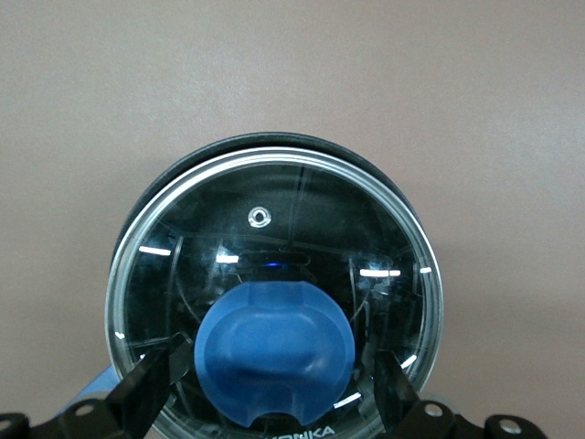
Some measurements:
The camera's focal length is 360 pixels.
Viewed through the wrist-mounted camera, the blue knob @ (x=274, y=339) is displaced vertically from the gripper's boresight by 21 millimetres up.
